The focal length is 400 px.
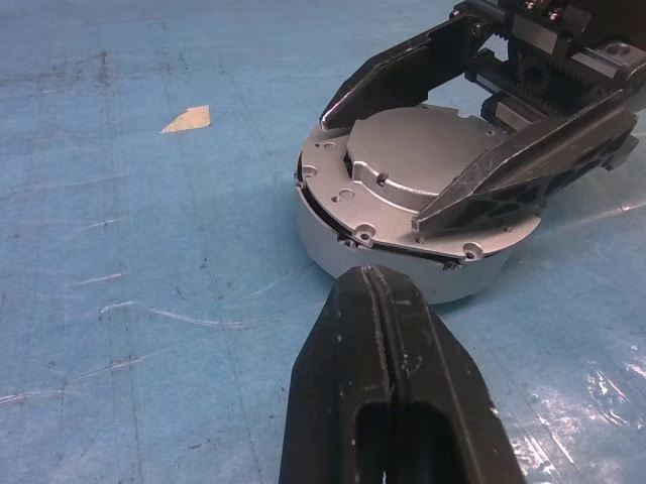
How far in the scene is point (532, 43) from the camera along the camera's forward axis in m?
0.14

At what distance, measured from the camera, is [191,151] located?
0.710 ft

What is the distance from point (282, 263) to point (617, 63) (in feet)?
0.45

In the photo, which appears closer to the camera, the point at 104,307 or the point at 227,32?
the point at 104,307

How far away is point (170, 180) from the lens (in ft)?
0.65

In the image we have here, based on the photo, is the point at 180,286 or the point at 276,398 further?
the point at 180,286

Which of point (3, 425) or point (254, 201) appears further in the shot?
point (254, 201)

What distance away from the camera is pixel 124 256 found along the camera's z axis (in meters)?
0.17

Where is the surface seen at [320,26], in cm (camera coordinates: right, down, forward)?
(-0.3, -19.4, 35.0)

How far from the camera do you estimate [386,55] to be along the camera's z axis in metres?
0.16

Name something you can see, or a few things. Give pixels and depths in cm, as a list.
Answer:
- small pale scrap (187, 119): 23.7 cm
- motor housing (405, 257): 13.3 cm

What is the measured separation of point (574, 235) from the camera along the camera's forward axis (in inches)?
7.64

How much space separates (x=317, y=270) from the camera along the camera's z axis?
0.547 ft

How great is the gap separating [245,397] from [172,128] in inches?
6.57

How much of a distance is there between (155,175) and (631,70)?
19.8cm

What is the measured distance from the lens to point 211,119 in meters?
0.24

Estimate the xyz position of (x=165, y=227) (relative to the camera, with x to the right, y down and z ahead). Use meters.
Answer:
(-0.072, -0.008, 0.178)

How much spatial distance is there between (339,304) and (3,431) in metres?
0.12
